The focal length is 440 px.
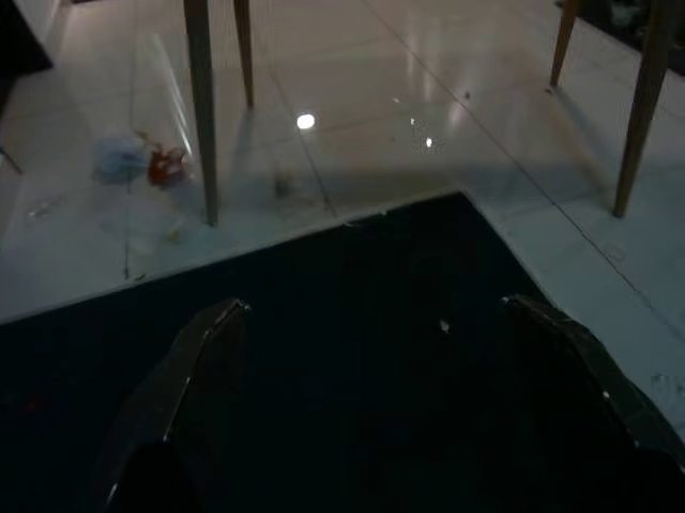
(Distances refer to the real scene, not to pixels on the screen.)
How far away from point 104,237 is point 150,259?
0.163 metres

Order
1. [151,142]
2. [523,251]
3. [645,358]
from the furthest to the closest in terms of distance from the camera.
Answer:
1. [151,142]
2. [523,251]
3. [645,358]

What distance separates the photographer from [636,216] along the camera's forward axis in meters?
1.077

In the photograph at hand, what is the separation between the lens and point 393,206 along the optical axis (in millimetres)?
1134

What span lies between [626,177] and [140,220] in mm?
1208

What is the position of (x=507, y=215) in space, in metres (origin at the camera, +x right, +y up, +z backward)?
(0.408, 0.102, -1.098)

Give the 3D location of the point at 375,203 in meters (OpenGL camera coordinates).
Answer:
(0.076, 0.136, -1.143)

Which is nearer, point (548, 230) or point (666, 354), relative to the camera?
point (666, 354)

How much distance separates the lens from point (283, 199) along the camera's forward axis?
3.846 feet

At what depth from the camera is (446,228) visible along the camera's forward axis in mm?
1079

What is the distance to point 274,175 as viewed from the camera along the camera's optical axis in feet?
4.055

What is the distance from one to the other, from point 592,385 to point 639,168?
1371 mm

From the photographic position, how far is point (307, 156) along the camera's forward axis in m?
1.282

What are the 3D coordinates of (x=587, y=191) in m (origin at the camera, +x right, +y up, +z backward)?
(0.632, 0.168, -1.138)

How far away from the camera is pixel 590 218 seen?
1081mm

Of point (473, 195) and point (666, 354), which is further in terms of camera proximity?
point (473, 195)

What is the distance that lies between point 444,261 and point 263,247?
434 millimetres

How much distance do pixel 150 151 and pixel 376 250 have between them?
2.497 ft

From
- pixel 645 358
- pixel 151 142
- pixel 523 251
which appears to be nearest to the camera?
pixel 645 358

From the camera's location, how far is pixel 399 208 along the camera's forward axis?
3.699ft

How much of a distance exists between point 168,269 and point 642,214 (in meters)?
1.172

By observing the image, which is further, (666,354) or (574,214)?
(574,214)

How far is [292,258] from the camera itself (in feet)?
3.404
